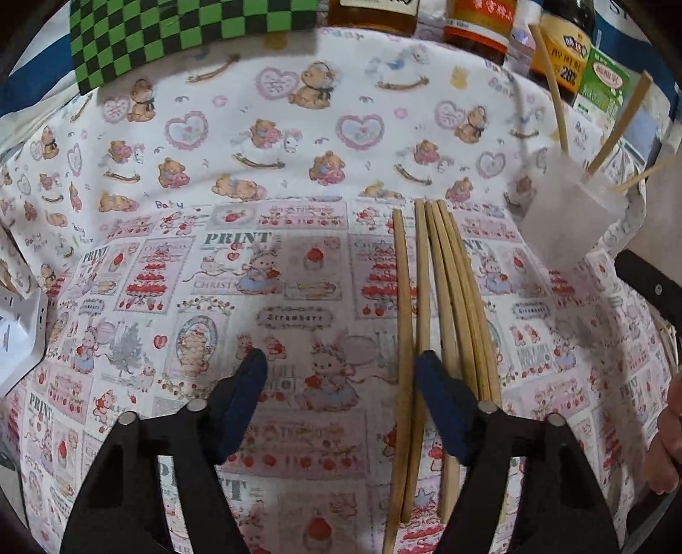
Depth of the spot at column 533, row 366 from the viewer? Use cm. Approx. 13.3 cm.
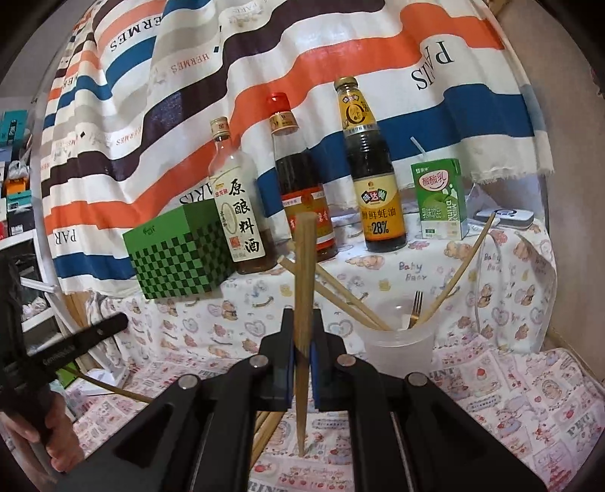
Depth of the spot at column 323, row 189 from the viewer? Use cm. Approx. 31.6 cm.
